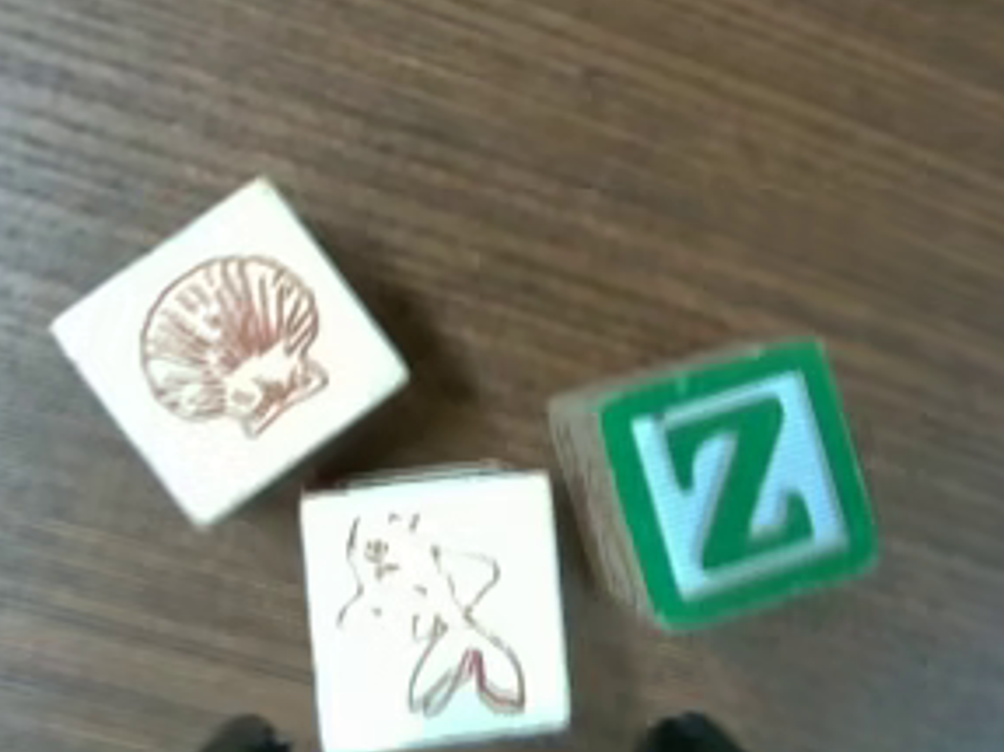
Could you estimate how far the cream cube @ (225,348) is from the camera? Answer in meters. Maybe 0.131 meters.
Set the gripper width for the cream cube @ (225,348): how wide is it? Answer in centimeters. roughly 3.0 centimeters
